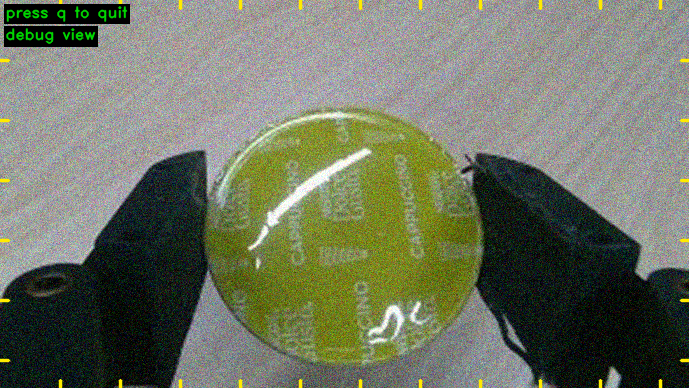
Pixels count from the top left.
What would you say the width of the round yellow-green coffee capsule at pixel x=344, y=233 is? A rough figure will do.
4 centimeters

